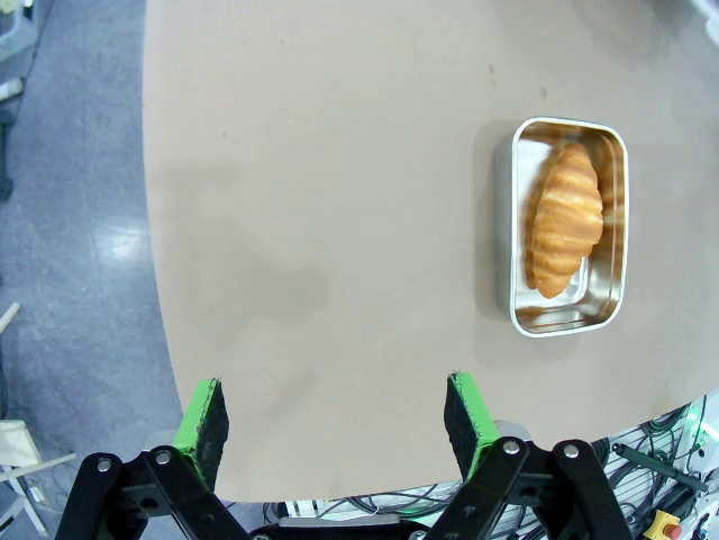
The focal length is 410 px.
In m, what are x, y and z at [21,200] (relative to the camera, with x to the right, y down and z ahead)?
(-1.193, -0.262, 1.078)

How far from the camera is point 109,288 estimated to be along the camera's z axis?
1.172 meters

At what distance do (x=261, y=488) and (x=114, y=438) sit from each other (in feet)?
4.178

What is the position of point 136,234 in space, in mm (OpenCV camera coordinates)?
(-699, -127, 1152)

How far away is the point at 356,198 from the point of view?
346 millimetres

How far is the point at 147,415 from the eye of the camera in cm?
127.1

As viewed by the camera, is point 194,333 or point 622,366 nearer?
point 194,333

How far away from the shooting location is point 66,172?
42.65 inches

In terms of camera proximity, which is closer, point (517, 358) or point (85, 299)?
point (517, 358)

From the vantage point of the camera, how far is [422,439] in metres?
0.398

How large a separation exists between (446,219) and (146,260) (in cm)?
110.3

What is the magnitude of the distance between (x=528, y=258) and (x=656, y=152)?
21.7 centimetres

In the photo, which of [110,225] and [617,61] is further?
[110,225]

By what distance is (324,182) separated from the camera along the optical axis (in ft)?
1.117

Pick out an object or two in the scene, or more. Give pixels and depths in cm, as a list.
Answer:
- glossy grey floor [67,225]: 111.8 cm

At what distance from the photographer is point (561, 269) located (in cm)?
34.2

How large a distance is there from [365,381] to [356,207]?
162 mm

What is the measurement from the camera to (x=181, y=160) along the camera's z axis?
0.323 meters
